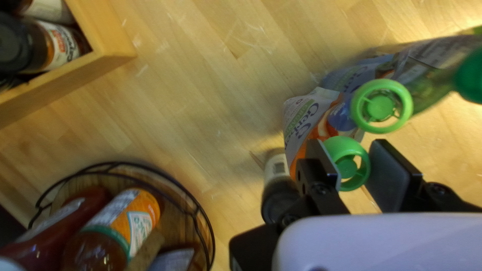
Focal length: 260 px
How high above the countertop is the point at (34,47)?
11.4 cm.
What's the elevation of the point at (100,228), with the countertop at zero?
11.7 cm.
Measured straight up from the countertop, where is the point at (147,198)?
5.2 cm.
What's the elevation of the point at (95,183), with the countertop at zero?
2.7 cm.
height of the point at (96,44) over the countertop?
6.6 cm.
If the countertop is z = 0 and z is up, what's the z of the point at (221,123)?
0.0 cm.
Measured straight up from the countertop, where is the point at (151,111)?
0.0 cm.
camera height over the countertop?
30.5 cm.
